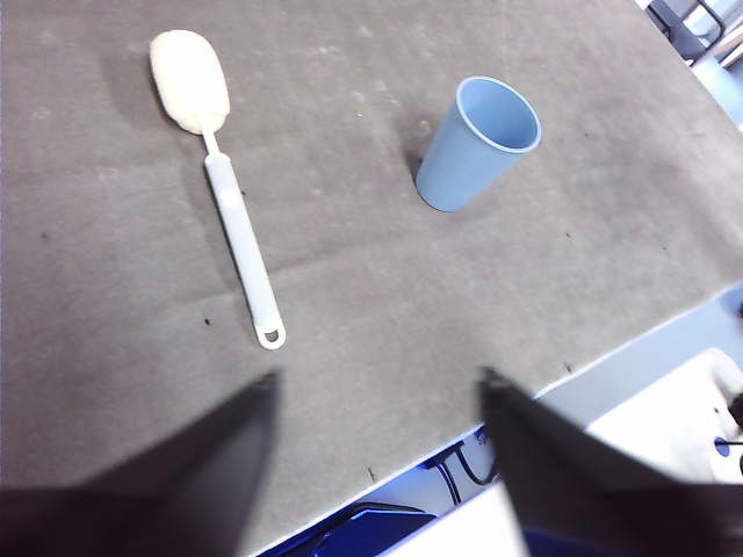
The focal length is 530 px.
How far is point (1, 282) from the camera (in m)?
0.338
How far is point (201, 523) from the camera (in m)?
0.088
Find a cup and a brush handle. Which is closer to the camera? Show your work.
Cup: at (496, 115), depth ≈ 48.5 cm
Brush handle: at (246, 252), depth ≈ 39.9 cm
Compare the depths: 39.9 < 48.5
Closer: brush handle
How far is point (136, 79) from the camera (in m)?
0.454
